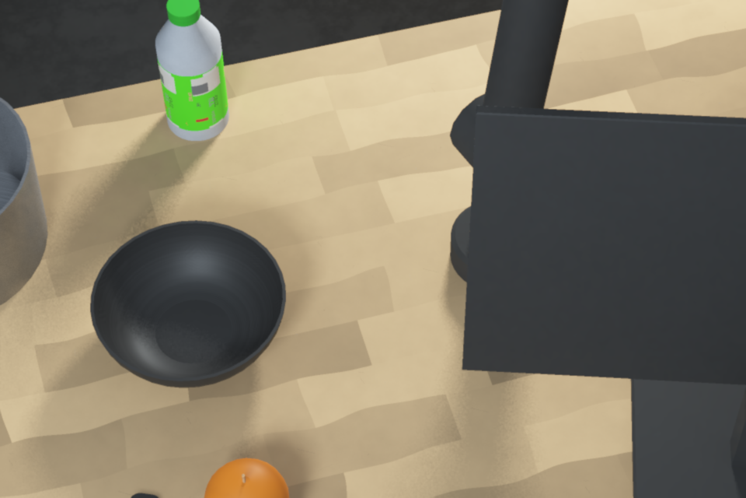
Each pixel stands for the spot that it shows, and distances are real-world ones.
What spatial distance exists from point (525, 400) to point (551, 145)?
0.39m

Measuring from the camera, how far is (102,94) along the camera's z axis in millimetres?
1776

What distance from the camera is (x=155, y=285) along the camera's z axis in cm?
162.0

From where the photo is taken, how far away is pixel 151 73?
9.793 ft

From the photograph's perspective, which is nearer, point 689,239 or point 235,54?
point 689,239

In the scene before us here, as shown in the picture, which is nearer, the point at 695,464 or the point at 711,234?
the point at 711,234

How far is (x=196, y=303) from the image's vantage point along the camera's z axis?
63.71 inches

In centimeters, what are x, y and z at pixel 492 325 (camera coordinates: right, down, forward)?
(9.4, 6.1, 140.9)

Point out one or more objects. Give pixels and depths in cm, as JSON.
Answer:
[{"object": "bowl", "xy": [188, 303], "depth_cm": 161.9}]

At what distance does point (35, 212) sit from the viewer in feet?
5.29

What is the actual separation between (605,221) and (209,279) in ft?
1.52

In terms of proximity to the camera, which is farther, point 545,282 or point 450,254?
point 450,254

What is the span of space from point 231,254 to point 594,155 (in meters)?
0.48

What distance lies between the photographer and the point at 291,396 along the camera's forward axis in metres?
1.56

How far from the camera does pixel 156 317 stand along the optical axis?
1.61 metres

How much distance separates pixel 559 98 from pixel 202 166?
14.15 inches

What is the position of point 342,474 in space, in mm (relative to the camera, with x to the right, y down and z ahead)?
(-26, 192, 1516)

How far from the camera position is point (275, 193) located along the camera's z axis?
1.70m
